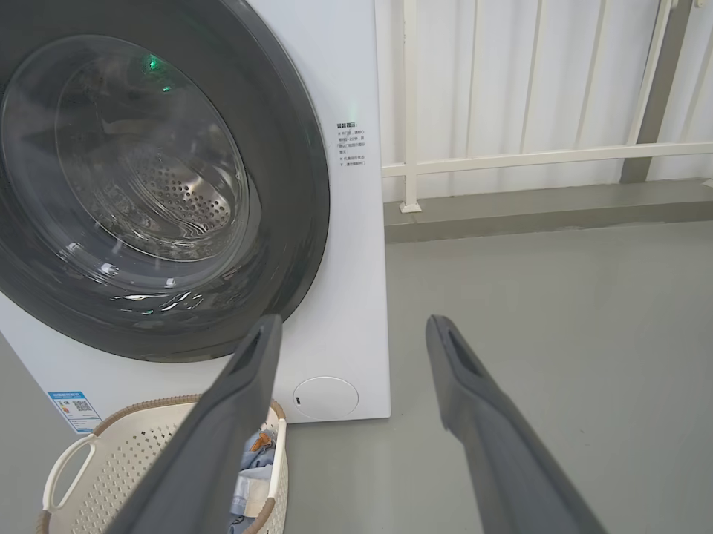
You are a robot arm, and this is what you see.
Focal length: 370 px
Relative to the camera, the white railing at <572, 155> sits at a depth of 49.0 inches.
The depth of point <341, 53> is 14.1 inches.
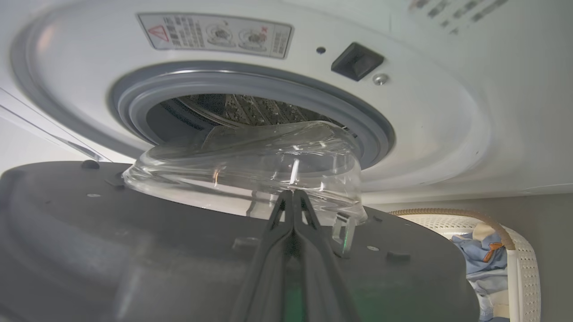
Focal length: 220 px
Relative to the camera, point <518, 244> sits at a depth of 11.3 inches.
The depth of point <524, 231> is 14.6 inches.
